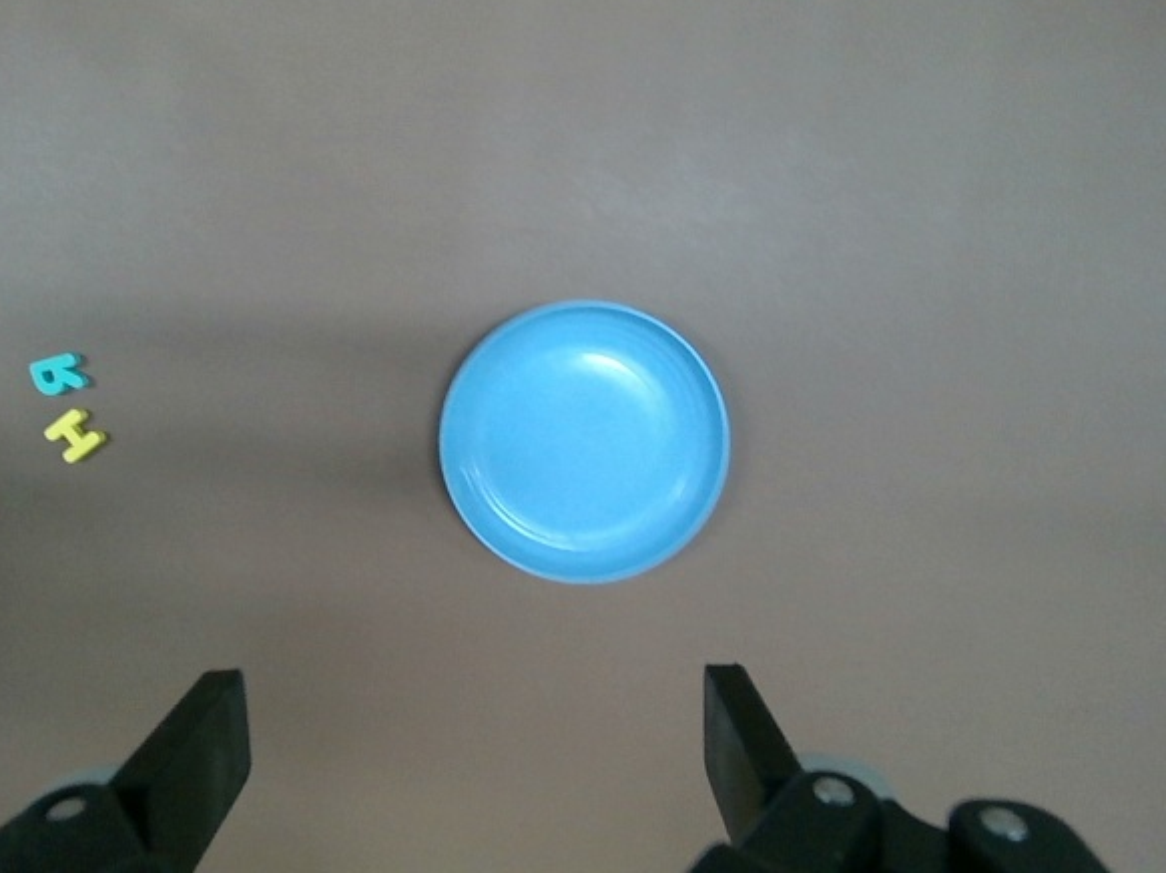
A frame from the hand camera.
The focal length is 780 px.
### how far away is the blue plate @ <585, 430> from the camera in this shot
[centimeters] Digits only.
54.9

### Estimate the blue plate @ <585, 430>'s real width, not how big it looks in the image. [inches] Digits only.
7.7

